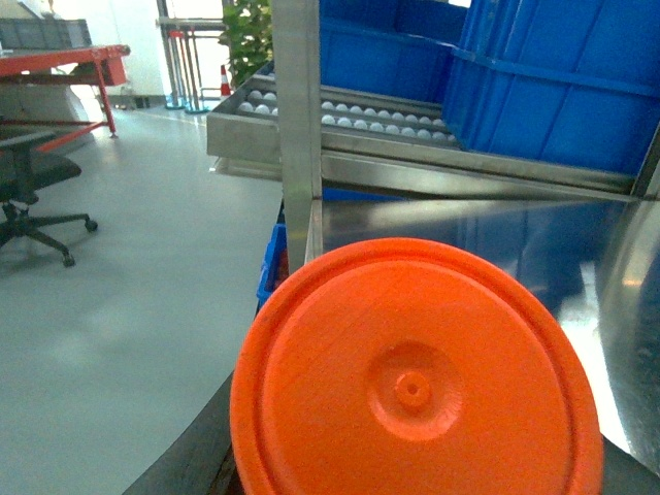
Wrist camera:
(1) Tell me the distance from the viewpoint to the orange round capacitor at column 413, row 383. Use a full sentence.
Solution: Along the camera's viewing axis, the orange round capacitor at column 413, row 383 is 65 mm out.
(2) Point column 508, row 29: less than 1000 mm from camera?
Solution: Yes.
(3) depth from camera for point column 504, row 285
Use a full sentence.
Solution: From the lens, point column 504, row 285 is about 66 mm away.
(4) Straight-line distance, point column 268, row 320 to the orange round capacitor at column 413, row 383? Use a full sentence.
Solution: The straight-line distance between point column 268, row 320 and the orange round capacitor at column 413, row 383 is 25 mm.
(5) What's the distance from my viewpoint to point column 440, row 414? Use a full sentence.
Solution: The camera's distance to point column 440, row 414 comes out to 65 mm.
